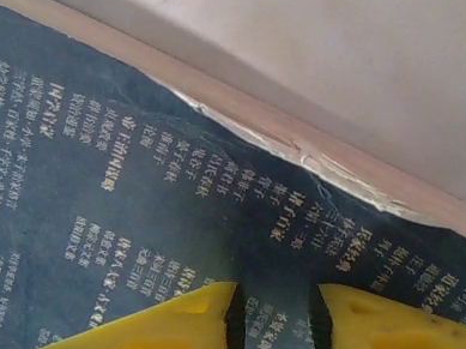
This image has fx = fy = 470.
The sideways correction needed to align the end effector with the blue book at [74, 182] is 1.6 inches left.
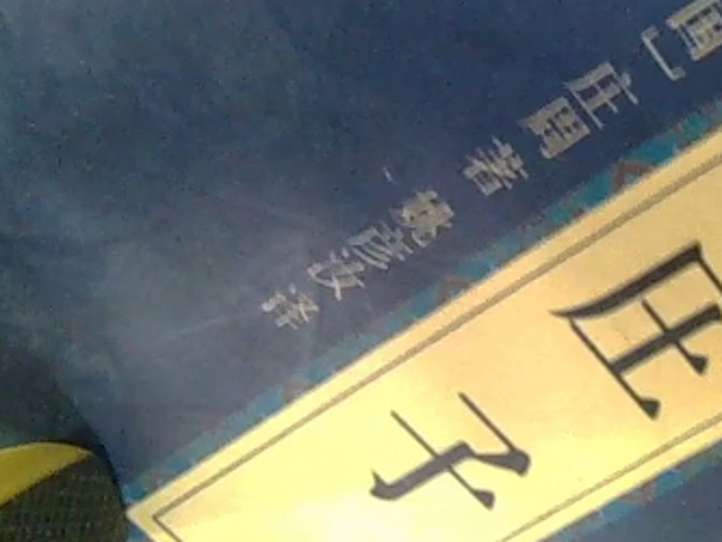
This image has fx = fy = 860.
The sideways correction needed to align the end effector with the book at [352, 81] is 0.5 inches left.
